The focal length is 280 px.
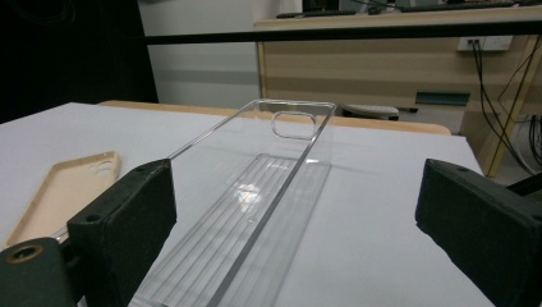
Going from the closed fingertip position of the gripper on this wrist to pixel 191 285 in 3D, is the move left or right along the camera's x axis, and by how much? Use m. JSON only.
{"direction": "left", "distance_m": 0.063}

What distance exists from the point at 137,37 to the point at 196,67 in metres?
0.365

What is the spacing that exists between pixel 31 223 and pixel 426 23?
1.391 meters

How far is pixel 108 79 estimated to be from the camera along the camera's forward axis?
1.467 meters

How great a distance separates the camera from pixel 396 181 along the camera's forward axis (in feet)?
0.949

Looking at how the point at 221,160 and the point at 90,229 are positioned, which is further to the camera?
the point at 221,160

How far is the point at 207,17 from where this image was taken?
1484mm

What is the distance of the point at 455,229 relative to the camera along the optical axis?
0.262 ft

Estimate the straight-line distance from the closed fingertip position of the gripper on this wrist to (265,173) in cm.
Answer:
20.1

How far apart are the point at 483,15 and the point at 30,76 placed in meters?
1.905

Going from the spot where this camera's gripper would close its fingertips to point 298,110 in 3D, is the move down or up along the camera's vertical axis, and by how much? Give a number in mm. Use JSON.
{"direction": "up", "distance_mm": 54}

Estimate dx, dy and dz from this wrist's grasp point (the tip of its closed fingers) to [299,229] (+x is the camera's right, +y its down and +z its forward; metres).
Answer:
(0.014, 0.054, 0.107)

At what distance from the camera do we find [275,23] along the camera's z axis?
138.5 centimetres

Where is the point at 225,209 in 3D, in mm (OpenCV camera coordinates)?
(-42, 53, 261)

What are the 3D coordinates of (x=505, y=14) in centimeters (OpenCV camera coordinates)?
(88.5, -52.1, 104.0)

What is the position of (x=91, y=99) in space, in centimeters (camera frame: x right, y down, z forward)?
(-93.3, -28.1, 143.9)

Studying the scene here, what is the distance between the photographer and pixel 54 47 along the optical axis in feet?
4.206

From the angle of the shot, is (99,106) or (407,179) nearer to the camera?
(407,179)

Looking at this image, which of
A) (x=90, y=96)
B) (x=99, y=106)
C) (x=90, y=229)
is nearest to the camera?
(x=90, y=229)

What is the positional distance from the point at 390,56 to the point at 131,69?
52.43 inches

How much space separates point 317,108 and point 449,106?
1.277 metres

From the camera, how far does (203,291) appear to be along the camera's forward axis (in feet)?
0.603

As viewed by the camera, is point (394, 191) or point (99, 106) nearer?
point (394, 191)

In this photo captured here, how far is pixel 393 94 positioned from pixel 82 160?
1347 millimetres

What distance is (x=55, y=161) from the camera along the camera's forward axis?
380 millimetres

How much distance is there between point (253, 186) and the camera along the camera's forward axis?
292mm

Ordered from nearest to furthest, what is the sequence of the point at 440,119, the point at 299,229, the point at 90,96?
the point at 299,229 < the point at 90,96 < the point at 440,119
